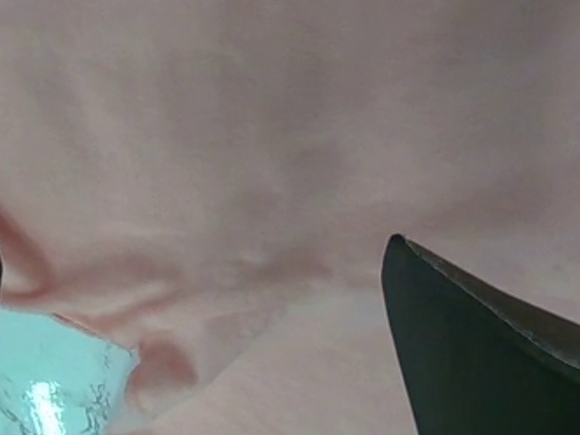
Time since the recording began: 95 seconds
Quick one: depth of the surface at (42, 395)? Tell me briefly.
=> Roughly 24.5 cm from the viewpoint.
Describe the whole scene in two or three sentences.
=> A pale pink, softly wrinkled cloth fills most of the view. A dark, pointed gripper finger reaches in from the lower right, and a shiny light turquoise item shows in the lower left corner.
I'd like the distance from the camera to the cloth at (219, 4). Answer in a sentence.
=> It's 17.7 cm away.
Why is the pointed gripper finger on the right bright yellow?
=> It isn't yellow; it's dark, nearly black.
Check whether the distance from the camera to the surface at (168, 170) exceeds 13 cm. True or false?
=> True
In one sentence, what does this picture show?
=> It shows a close view of wrinkled pinkish fabric with a dark gripper tip on one side and a glossy turquoise item on the other.
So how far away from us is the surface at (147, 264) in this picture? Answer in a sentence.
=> It's 21.4 cm away.
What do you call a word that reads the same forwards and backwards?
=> It is called a palindrome.
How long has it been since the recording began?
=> 95 seconds
